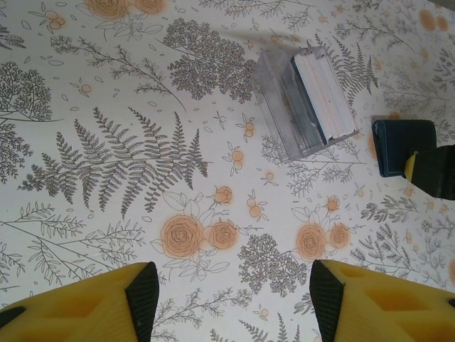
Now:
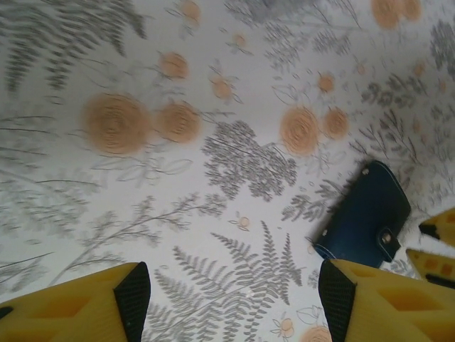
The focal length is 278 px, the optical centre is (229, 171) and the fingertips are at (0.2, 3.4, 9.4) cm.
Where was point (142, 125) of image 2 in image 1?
[198, 236]
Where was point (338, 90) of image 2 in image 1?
[342, 210]
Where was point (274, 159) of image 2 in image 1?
[290, 264]
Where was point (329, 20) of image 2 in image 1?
[336, 157]
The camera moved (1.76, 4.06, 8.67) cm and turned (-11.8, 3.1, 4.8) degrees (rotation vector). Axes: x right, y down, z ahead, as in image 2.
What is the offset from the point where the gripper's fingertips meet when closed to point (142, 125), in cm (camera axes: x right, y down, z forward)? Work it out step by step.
Match in image 1: (198, 236)
Lens distortion: small
With the camera's turn undone = (198, 236) rotated by (11.8, -3.1, -4.8) degrees = (187, 181)
Parallax in y = 181 - 125 = 56 px
Pixels from centre = 181 - 171 = 10 px
Depth = (focal length · move down - pixels from centre · move ahead) / parallax = (278 · 4.06 - 10 · 8.67) / 56 = (1128.68 - 86.7) / 56 = 1041.98 / 56 = 18.6 cm
Right of the camera = (x - centre x) · depth / focal length = (142 - 229) · 18.6 / 278 = -5.8 cm
Down from the camera = (y - centre y) · depth / focal length = (125 - 171) · 18.6 / 278 = -3.1 cm
Offset = (right, down, depth) - fingertips = (-5.8, -3.1, 18.6) - (0.2, 3.4, 9.4) = (-6.0, -6.5, 9.2) cm
Would the fingertips close on that exact spot? no
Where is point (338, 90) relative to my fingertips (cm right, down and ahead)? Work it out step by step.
Match in image 1: (342, 210)
Lens distortion: small
With the camera's turn undone = (342, 210) rotated by (11.8, -3.1, -4.8) degrees = (325, 144)
Parallax in y = 144 - 90 = 54 px
Pixels from centre = 144 - 171 = -27 px
Depth = (focal length · move down - pixels from centre · move ahead) / parallax = (278 · 4.06 - (-27) · 8.67) / 54 = (1128.68 - (-234.09)) / 54 = 1362.77 / 54 = 25.2 cm
Right of the camera = (x - centre x) · depth / focal length = (338 - 229) · 25.2 / 278 = 9.9 cm
Down from the camera = (y - centre y) · depth / focal length = (90 - 171) · 25.2 / 278 = -7.3 cm
Offset = (right, down, depth) - fingertips = (9.9, -7.3, 25.2) - (0.2, 3.4, 9.4) = (9.7, -10.7, 15.8) cm
Would the fingertips close on that exact spot? no
